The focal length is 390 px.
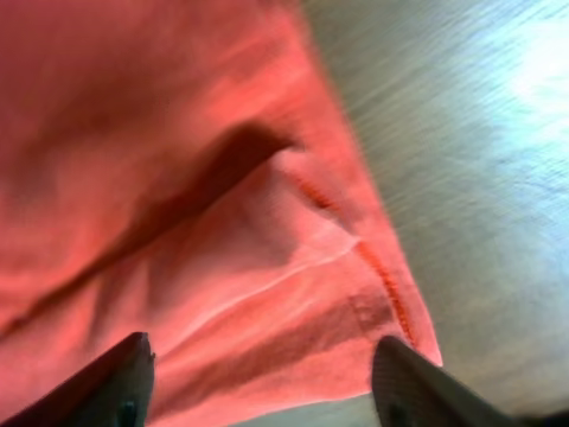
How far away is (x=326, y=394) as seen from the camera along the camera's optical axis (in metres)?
0.196

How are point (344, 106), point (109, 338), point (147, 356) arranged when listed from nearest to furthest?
point (147, 356) → point (344, 106) → point (109, 338)

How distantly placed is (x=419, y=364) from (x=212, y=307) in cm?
9.1

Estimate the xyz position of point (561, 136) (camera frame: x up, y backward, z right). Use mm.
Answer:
(24, -124, 86)

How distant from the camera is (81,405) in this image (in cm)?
5.8

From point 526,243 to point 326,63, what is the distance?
10.7cm

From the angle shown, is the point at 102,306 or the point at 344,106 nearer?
the point at 344,106

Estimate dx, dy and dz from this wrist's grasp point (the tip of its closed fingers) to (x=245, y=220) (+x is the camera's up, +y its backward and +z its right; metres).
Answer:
(0.032, -0.033, -0.007)

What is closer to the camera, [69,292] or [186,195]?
[186,195]

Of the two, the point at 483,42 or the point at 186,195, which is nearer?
the point at 483,42

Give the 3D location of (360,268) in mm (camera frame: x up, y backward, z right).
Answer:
(-22, -153, 30)

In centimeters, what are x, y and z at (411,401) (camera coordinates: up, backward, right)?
(-3.6, -7.4, 2.4)

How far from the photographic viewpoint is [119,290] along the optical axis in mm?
150

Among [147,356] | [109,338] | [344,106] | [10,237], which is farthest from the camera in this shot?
[109,338]

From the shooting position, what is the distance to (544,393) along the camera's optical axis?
0.726ft

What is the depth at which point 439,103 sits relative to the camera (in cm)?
11.6

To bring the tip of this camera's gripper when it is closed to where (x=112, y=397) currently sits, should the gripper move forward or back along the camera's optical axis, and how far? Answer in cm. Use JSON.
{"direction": "back", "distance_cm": 2.6}

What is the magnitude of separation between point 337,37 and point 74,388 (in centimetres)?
10.0

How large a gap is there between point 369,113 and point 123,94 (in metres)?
0.073

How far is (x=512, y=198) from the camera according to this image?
139 millimetres

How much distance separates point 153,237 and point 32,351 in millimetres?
91

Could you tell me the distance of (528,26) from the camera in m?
0.104

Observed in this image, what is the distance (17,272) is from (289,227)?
4.46 inches

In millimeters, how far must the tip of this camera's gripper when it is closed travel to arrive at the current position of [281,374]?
102

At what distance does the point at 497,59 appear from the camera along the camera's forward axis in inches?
4.30

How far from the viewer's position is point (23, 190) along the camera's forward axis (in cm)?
12.8

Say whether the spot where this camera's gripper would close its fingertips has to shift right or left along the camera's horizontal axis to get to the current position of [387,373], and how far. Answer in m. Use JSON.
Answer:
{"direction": "right", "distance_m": 0.028}
